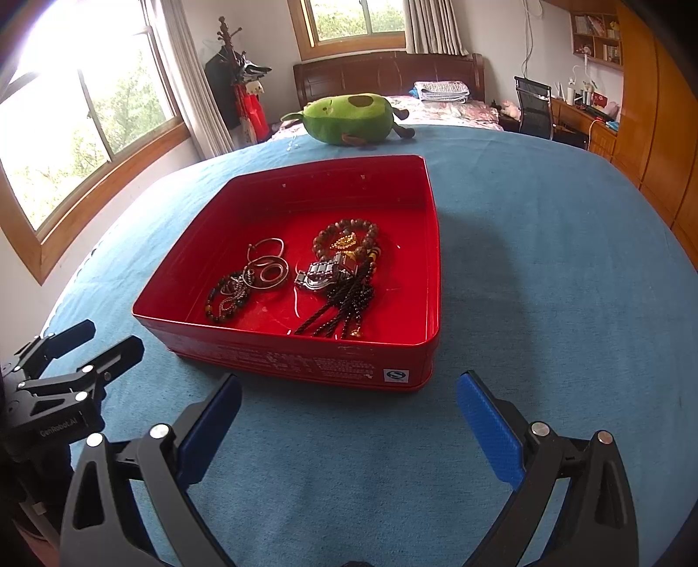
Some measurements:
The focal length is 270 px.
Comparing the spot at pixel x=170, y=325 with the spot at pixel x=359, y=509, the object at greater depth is the spot at pixel x=170, y=325.
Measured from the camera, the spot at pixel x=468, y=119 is 148.9 centimeters away.
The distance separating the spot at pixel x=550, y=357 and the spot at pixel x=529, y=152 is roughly 44.2 centimeters.
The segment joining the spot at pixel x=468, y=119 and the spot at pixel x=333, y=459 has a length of 212.4 centimeters.
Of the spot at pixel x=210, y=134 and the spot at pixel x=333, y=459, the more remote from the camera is the spot at pixel x=210, y=134.
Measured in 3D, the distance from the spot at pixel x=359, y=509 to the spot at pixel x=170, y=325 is 17.9 centimeters.
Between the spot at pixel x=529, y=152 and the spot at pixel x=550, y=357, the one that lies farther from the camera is the spot at pixel x=529, y=152.
